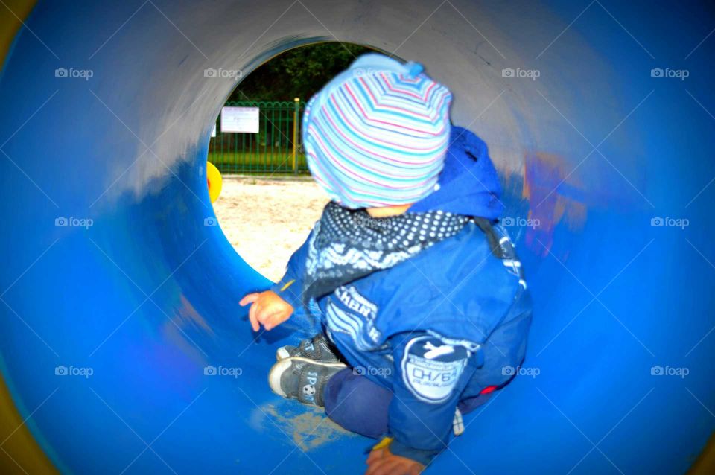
1. Hey, how wide's the sneaker at (302, 379)? Roughly is fine.
7 cm.
2. Quick one: is the striped knit hat at (377, 133) under 10 cm wide?
No.
3. If you measured straight from the polka dot fabric at (369, 243) to the striped knit hat at (377, 133) with a ruler, what would you get? Roughly is fine.
16 cm.
